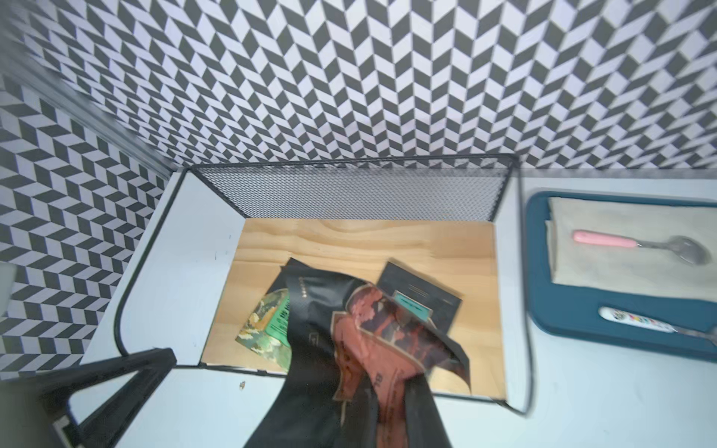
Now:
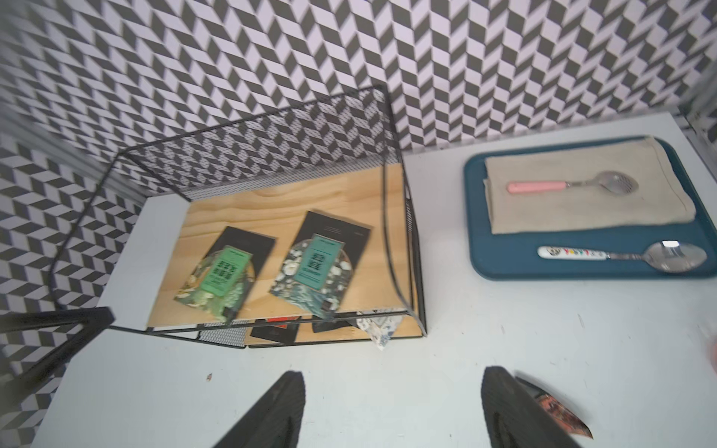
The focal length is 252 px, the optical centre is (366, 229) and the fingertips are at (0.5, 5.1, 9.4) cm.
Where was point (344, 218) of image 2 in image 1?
[430, 279]
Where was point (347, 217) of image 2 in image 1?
[433, 278]
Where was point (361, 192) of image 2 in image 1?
[448, 250]
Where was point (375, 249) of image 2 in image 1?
[467, 324]
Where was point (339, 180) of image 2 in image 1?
[421, 228]
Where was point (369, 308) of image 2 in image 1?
[463, 392]
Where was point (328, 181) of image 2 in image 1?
[407, 226]
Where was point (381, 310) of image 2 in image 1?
[476, 396]
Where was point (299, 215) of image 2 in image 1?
[376, 262]
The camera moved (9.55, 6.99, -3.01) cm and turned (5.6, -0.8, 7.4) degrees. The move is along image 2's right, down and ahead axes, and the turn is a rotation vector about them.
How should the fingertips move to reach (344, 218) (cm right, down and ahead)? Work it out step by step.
In image 1: (430, 279)
Lens distortion: small
Without the rotation = (430, 279) rotated by (-5.6, 0.8, -7.4) degrees = (443, 296)
Disparity in x = 443 - 344 = 99 px
Pixels from centre = 443 - 366 = 77 px
Depth = (focal length * move right - pixels from centre * move ahead) / disparity = (252 * 9.55 - 77 * (-3.01)) / 99 = (2406.6 - (-231.77)) / 99 = 2638.37 / 99 = 26.7 cm
Right of the camera: about -2.2 cm
Down from the camera: about -1.0 cm
From the fingertips = (right, down, depth) - fingertips = (-2.2, -1.0, 26.7) - (0.5, 5.1, 9.4) = (-2.7, -6.1, 17.3) cm
Between the fingers? no
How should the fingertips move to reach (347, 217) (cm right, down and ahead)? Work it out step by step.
In image 1: (433, 278)
Lens distortion: small
Without the rotation = (433, 278) rotated by (-5.6, 0.8, -7.4) degrees = (446, 295)
Disparity in x = 446 - 347 = 99 px
Pixels from centre = 446 - 366 = 80 px
Depth = (focal length * move right - pixels from centre * move ahead) / disparity = (252 * 9.55 - 80 * (-3.01)) / 99 = (2406.6 - (-240.8)) / 99 = 2647.4 / 99 = 26.7 cm
Right of the camera: about -2.0 cm
Down from the camera: about -1.1 cm
From the fingertips = (right, down, depth) - fingertips = (-2.0, -1.1, 26.7) - (0.5, 5.1, 9.4) = (-2.5, -6.2, 17.3) cm
Between the fingers? no
